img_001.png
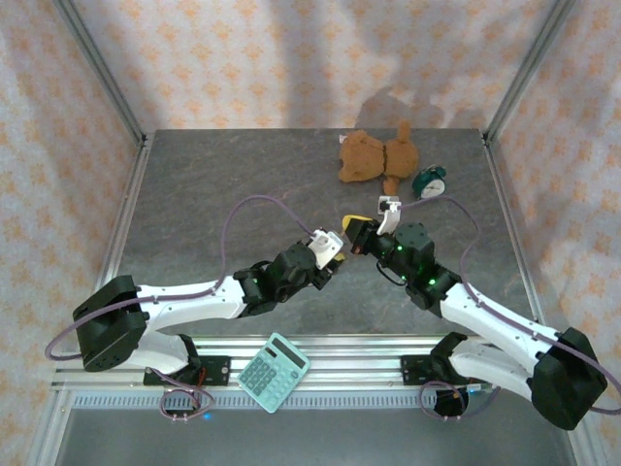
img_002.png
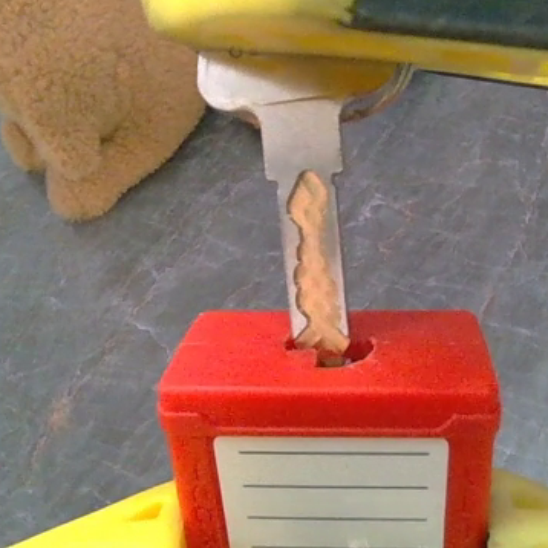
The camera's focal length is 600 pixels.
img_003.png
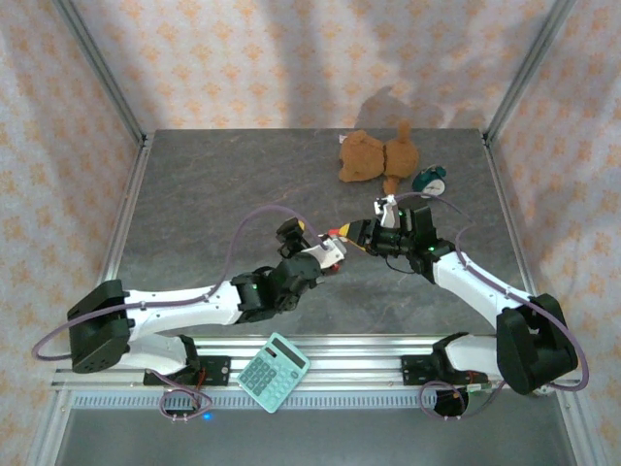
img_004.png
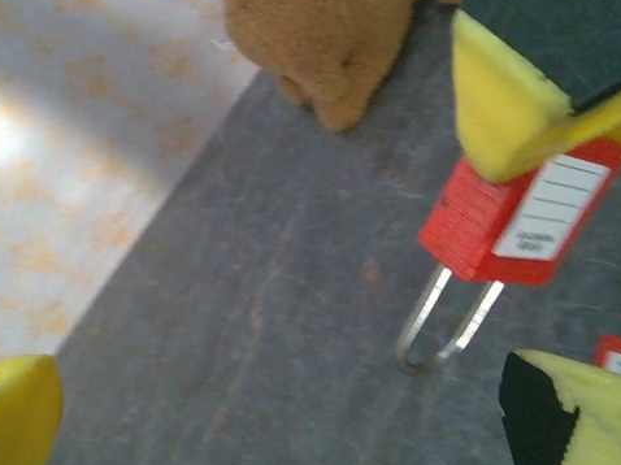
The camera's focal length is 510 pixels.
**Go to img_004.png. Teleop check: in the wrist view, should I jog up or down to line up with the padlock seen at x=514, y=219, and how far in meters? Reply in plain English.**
Approximately 0.010 m up.

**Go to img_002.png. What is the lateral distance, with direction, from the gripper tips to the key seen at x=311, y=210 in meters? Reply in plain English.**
Roughly 0.004 m left.

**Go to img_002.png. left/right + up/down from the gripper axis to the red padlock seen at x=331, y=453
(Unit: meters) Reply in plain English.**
About 0.002 m left and 0.024 m up.

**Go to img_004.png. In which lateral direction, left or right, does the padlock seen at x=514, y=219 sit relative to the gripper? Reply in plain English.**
Right!

